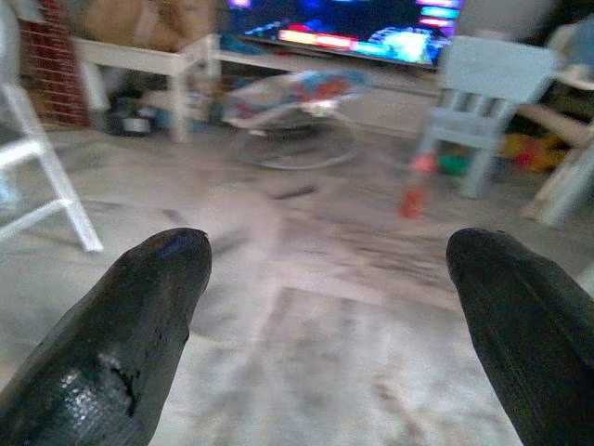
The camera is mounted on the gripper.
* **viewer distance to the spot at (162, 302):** 7.2 cm
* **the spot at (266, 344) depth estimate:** 96.7 cm
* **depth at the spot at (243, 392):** 87.1 cm
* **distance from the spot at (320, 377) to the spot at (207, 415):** 27.3 cm
